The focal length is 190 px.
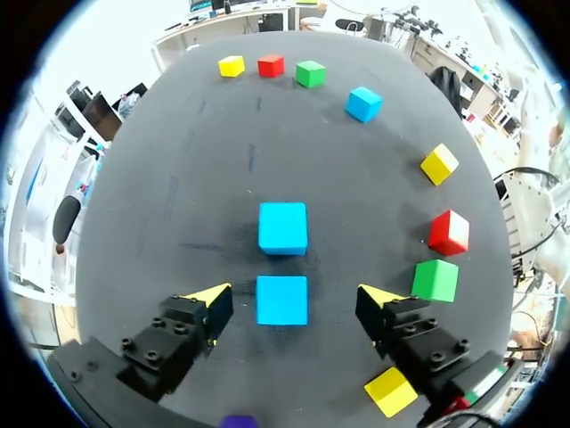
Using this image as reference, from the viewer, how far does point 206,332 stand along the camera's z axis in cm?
7.0

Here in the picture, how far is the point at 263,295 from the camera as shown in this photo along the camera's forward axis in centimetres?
10.4

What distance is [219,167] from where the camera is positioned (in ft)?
0.560

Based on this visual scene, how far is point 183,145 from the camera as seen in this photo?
18.3cm

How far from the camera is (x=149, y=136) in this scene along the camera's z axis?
0.196m

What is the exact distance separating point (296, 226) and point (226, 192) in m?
0.080

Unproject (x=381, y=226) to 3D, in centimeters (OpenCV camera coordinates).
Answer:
(7.6, 0.8, 15.0)

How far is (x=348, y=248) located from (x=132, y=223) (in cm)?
22.3

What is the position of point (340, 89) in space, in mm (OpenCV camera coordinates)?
(68, -185, 219)

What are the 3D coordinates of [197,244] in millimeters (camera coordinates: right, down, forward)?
(-83, 23, 144)

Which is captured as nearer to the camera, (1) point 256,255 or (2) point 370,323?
(2) point 370,323

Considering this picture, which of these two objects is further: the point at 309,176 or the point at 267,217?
the point at 309,176

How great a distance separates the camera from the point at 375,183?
165 millimetres

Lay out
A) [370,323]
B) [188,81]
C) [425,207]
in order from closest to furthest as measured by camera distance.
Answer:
[370,323]
[425,207]
[188,81]

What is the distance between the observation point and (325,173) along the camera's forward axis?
0.549 feet

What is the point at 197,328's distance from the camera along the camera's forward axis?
63mm

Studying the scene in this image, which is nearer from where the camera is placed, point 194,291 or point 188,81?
point 194,291

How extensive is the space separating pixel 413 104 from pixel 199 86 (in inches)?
14.24

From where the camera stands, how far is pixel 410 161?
17.5 centimetres

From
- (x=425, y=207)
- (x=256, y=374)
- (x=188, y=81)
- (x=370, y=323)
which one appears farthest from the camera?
(x=188, y=81)

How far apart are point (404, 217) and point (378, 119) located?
13.3 cm

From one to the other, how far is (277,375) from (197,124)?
28.1 cm

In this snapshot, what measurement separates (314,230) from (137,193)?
0.674 ft
